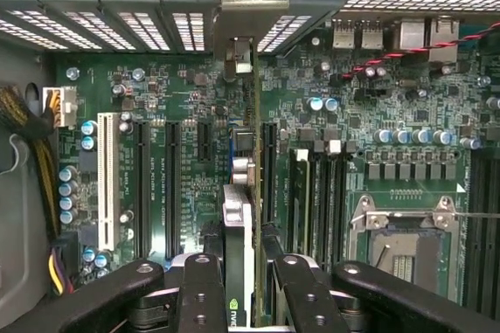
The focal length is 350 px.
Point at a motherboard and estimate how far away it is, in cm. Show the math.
Position in the image: (366, 152)
Edges: (59, 147), (470, 167)
Size in pixels = sqrt((470 - 59)^2 + (167 - 147)^2) = 411 px
Physical size ≈ 27.4 cm
Depth = focal length * physical size / size in pixels = 350 * 27.4 / 411 = 23.3 cm
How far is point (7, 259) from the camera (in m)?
0.18
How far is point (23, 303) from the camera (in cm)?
19.2
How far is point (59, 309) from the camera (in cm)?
8.0
